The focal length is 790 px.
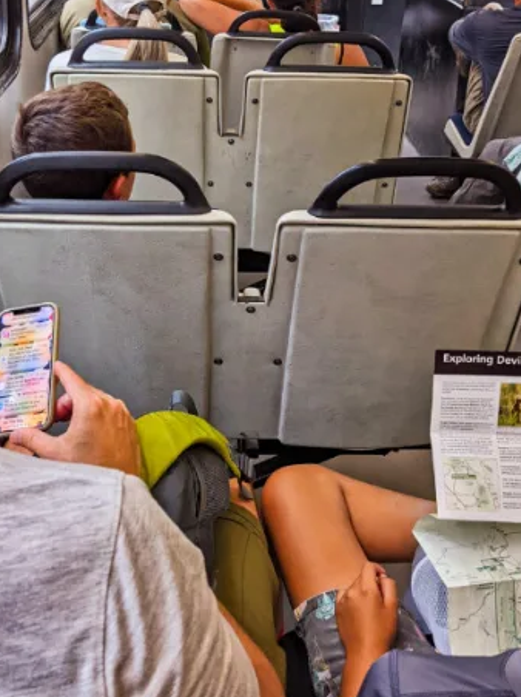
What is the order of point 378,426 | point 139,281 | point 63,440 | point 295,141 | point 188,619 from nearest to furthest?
point 188,619 < point 63,440 < point 139,281 < point 378,426 < point 295,141

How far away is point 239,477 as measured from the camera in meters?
1.44

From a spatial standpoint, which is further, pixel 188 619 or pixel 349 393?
pixel 349 393

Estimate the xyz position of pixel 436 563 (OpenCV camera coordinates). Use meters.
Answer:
(0.26, 0.32, 1.23)

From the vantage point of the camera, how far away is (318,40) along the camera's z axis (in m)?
2.65

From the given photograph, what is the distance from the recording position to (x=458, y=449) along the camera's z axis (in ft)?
4.40

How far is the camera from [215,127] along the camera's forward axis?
8.36 feet

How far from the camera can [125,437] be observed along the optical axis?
102 centimetres

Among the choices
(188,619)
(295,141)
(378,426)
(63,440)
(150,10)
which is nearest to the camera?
(188,619)

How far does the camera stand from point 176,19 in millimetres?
3571

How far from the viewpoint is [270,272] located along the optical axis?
1.49 meters

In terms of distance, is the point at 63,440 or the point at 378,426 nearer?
the point at 63,440

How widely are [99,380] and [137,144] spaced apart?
1.18 meters

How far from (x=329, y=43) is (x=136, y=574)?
273cm

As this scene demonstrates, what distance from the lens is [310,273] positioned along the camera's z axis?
4.78ft

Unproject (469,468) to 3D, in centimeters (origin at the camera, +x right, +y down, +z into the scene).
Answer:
(34, 19, 133)

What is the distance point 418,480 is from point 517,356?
2.69 feet

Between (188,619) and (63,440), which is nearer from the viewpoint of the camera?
(188,619)

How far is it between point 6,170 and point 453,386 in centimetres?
85

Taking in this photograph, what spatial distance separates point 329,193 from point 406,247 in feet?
0.55

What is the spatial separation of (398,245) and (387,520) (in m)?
0.54

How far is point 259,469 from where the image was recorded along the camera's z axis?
2.03 m

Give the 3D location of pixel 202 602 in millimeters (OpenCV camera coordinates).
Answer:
(-49, 212, 677)
